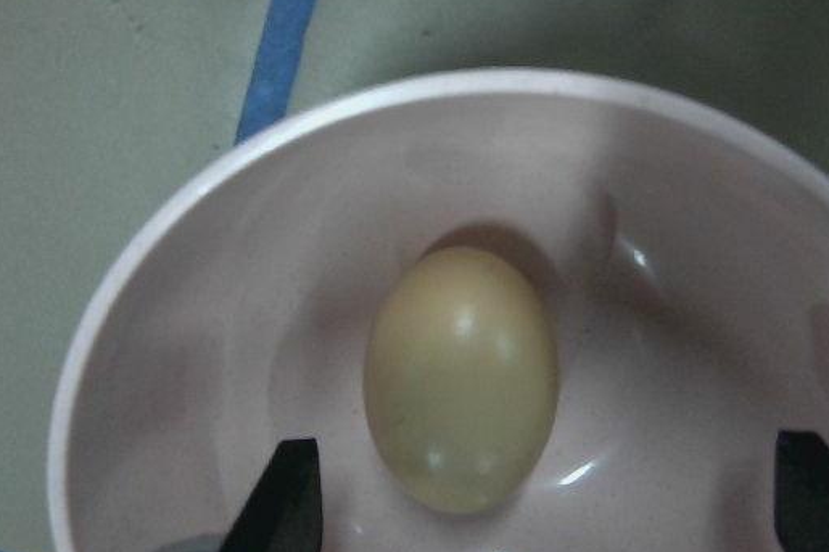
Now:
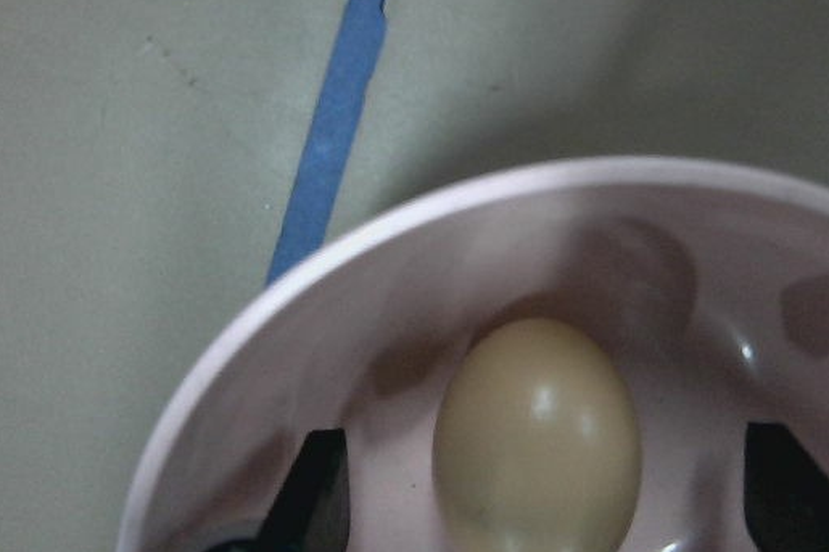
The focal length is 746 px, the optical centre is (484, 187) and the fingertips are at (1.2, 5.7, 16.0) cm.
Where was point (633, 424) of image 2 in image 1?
[551, 348]
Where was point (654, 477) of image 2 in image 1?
[569, 401]
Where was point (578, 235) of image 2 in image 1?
[502, 162]
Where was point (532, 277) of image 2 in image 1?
[462, 207]
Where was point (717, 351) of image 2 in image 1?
[634, 283]
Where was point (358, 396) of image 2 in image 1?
[297, 324]
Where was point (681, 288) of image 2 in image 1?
[603, 222]
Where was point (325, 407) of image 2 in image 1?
[264, 332]
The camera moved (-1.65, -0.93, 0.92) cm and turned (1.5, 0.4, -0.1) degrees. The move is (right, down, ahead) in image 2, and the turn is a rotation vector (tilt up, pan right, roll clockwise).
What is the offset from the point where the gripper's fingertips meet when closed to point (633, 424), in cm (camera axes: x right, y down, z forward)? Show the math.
In image 1: (551, 348)
Lens distortion: small
Corrected for the turn = (551, 348) rotated by (-1.5, -0.4, 0.1) degrees = (546, 369)
Shift in x = 546 - 633 = -87 px
Pixels from centre = 546 - 484 = 62 px
Depth = (focal length × move right - pixels from centre × move ahead) / shift = (746 × (-1.65) - 62 × 0.92) / (-87) = (-1230.9 - 57.04) / (-87) = -1287.94 / (-87) = 14.8 cm
Right of the camera = (x - centre x) × depth / focal length = (633 - 484) × 14.8 / 746 = 3.0 cm
Down from the camera = (y - centre y) × depth / focal length = (424 - 187) × 14.8 / 746 = 4.7 cm
From the fingertips = (right, down, depth) - fingertips = (3.0, 4.7, 14.8) - (1.2, 5.7, 16.0) = (1.8, -1.0, -1.2) cm
Between the fingers? maybe
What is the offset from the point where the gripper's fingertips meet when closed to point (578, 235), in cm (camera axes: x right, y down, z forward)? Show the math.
In image 1: (502, 162)
Lens distortion: small
Corrected for the turn = (502, 162) rotated by (-1.5, -0.4, 0.1) degrees = (497, 182)
Shift in x = 497 - 578 = -81 px
Pixels from centre = 497 - 484 = 13 px
Depth = (focal length × move right - pixels from centre × move ahead) / shift = (746 × (-1.65) - 13 × 0.92) / (-81) = (-1230.9 - 11.96) / (-81) = -1242.86 / (-81) = 15.3 cm
Right of the camera = (x - centre x) × depth / focal length = (578 - 484) × 15.3 / 746 = 1.9 cm
Down from the camera = (y - centre y) × depth / focal length = (235 - 187) × 15.3 / 746 = 1.0 cm
From the fingertips = (right, down, depth) - fingertips = (1.9, 1.0, 15.3) - (1.2, 5.7, 16.0) = (0.7, -4.7, -0.7) cm
Between the fingers? no
